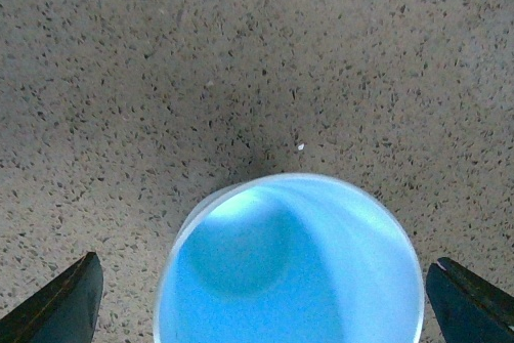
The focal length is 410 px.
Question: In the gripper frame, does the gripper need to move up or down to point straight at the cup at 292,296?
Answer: Down

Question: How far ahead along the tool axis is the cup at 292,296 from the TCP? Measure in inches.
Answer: 2.0 in

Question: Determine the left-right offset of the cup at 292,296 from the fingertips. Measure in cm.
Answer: Right 2.0 cm

